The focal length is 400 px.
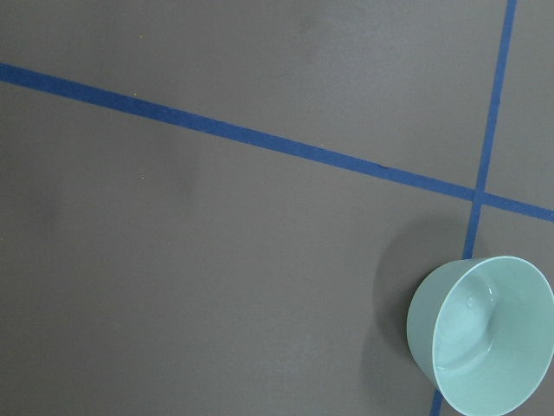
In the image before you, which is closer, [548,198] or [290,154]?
[290,154]

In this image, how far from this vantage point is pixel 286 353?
0.286 metres

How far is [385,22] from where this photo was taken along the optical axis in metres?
0.294

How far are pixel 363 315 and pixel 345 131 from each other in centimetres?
13.8

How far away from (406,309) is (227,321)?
5.60 inches

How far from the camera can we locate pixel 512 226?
34.3 centimetres

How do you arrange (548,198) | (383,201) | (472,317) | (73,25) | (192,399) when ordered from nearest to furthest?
(73,25) → (192,399) → (383,201) → (472,317) → (548,198)

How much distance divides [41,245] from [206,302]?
10.4cm

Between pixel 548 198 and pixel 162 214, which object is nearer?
pixel 162 214

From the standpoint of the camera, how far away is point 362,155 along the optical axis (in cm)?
29.5

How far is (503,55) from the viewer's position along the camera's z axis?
32.9 centimetres

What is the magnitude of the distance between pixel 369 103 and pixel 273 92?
7.3 cm

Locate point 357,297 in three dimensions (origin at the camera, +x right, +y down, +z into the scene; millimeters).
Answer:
(61, 66, 301)

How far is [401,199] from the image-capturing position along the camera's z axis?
0.308 metres

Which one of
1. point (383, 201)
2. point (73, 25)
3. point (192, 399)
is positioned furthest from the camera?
point (383, 201)

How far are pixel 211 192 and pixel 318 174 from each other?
3.04 inches

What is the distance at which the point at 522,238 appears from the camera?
13.69 inches

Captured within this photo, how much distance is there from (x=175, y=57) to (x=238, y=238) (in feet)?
0.400

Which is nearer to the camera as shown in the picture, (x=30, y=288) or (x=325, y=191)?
(x=30, y=288)

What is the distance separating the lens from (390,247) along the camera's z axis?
307 millimetres

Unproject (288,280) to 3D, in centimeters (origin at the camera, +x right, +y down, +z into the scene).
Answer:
(0.8, 5.0, 28.3)

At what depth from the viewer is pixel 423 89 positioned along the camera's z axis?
0.307 meters

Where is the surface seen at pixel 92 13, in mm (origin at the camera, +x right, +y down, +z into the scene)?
(-108, -115, 234)
